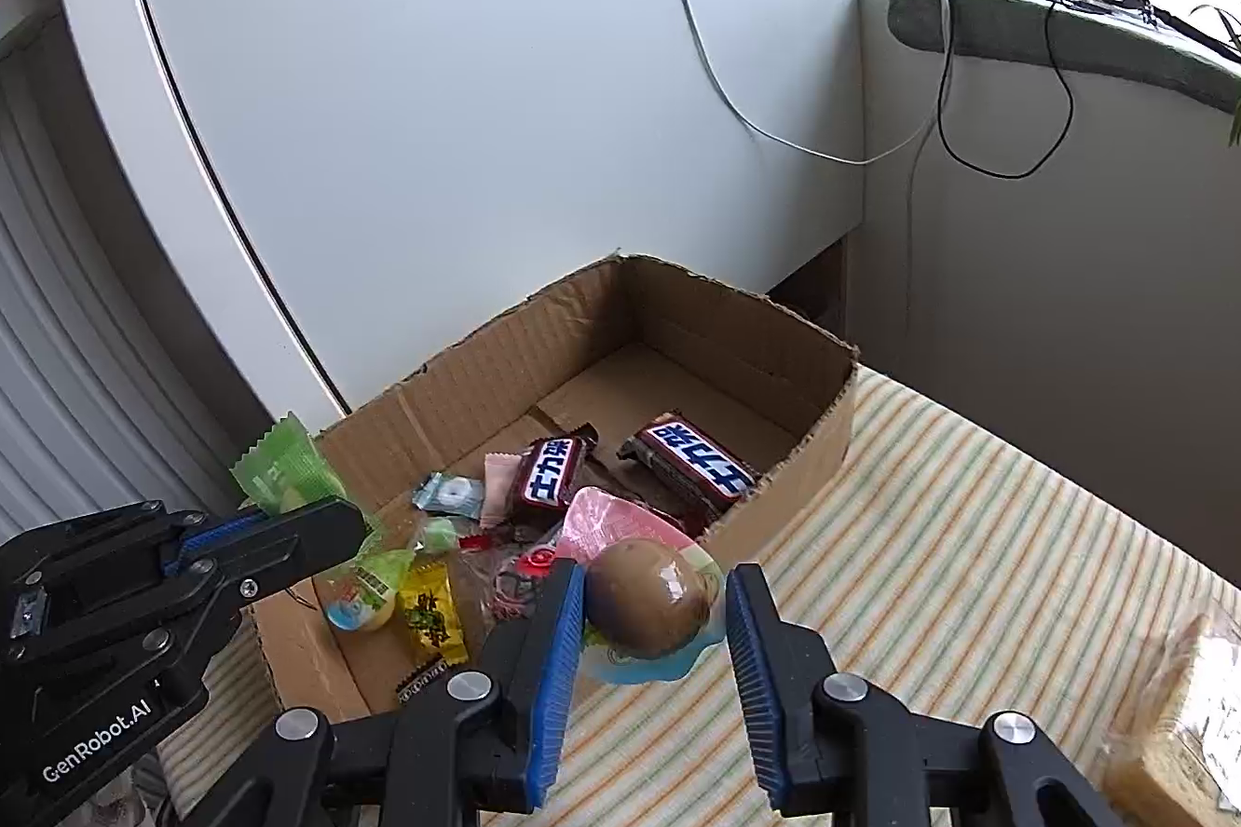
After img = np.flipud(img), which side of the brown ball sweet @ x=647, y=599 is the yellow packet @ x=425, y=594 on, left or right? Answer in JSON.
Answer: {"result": "left"}
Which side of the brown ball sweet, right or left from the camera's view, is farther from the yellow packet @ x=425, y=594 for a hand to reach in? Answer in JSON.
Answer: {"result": "right"}
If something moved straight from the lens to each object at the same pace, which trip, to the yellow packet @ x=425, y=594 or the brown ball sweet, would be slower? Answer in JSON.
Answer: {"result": "the yellow packet"}
